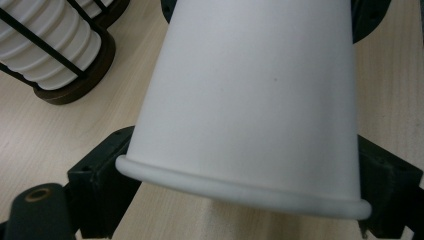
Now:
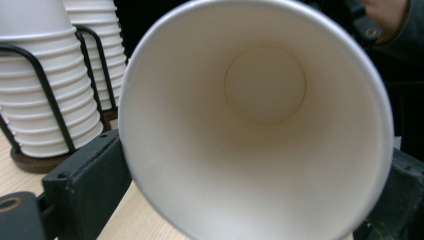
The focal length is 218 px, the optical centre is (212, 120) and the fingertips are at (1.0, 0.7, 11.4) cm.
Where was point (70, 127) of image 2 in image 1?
[61, 50]
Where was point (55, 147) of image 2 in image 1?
[62, 75]
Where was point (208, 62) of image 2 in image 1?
out of view
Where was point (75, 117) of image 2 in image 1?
[59, 37]
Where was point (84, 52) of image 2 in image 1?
out of view
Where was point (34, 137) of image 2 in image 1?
[38, 71]
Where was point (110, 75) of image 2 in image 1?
out of view
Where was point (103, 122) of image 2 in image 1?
[98, 32]
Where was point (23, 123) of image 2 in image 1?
[18, 60]
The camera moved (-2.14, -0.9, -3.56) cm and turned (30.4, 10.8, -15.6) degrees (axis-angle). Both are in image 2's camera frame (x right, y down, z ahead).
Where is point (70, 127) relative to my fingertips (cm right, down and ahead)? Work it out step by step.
In image 1: (61, 50)
Lens distortion: small
With the camera's turn undone = (61, 50) rotated by (-30.4, -10.8, 15.6) degrees = (18, 119)
Parallax in x = 18 − 70 = -52 px
Pixels from centre = 18 − 212 = -194 px
Depth = (focal length × move right − pixels from centre × move ahead) / parallax = (218 × (-2.14) − (-194) × (-3.56)) / (-52) = (-466.52 − 690.64) / (-52) = -1157.16 / (-52) = 22.3 cm
Right of the camera = (x − centre x) × depth / focal length = (70 − 212) × 22.3 / 218 = -14.5 cm
Down from the camera = (y − centre y) × depth / focal length = (127 − 120) × 22.3 / 218 = 0.7 cm
Offset = (right, down, depth) − fingertips = (-14.5, 0.7, 22.3) − (1.0, 0.7, 11.4) = (-15.5, 0.0, 10.9) cm
Is that point where the fingertips would close? no
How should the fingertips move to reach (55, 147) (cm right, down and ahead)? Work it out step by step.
In image 1: (62, 75)
Lens distortion: small
With the camera's turn undone = (62, 75) rotated by (-30.4, -10.8, 15.6) degrees = (0, 143)
Parallax in x = 0 − 55 = -55 px
Pixels from centre = 0 − 212 = -212 px
Depth = (focal length × move right − pixels from centre × move ahead) / parallax = (218 × (-2.14) − (-212) × (-3.56)) / (-55) = (-466.52 − 754.72) / (-55) = -1221.24 / (-55) = 22.2 cm
Right of the camera = (x − centre x) × depth / focal length = (55 − 212) × 22.2 / 218 = -16.0 cm
Down from the camera = (y − centre y) × depth / focal length = (147 − 120) × 22.2 / 218 = 2.7 cm
Offset = (right, down, depth) − fingertips = (-16.0, 2.7, 22.2) − (1.0, 0.7, 11.4) = (-17.0, 2.0, 10.8) cm
Is that point where the fingertips would close? no
